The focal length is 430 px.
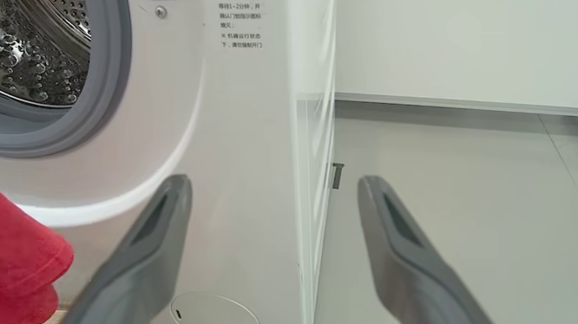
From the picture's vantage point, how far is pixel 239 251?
396 mm

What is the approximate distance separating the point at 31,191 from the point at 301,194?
279 mm

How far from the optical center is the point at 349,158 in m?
0.848

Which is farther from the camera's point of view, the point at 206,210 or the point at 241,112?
the point at 206,210

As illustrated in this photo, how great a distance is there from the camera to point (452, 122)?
0.941 meters

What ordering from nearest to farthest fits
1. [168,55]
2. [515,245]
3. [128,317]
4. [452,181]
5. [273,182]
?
[128,317], [168,55], [273,182], [515,245], [452,181]

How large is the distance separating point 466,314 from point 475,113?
3.248ft

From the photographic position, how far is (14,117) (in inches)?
16.30

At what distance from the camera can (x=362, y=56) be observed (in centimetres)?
85.2

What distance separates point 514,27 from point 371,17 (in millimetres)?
250

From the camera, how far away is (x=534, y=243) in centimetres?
67.7

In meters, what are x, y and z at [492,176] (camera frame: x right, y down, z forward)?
(0.366, 0.027, 0.800)

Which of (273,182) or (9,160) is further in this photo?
(9,160)

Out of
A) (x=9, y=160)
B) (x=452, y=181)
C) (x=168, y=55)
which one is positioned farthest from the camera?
(x=452, y=181)

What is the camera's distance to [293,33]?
26.8 cm

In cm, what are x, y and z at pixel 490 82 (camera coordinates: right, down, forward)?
(38.8, -15.3, 84.9)

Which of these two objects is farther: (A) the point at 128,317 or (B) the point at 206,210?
(B) the point at 206,210

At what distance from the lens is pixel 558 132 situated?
0.906 metres

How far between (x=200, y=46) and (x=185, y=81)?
0.038m

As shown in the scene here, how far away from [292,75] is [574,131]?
856 millimetres

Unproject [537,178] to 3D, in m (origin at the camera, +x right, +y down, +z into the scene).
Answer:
(0.443, 0.029, 0.794)

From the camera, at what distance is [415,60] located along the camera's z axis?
0.842 metres

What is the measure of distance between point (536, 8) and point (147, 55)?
0.712 metres
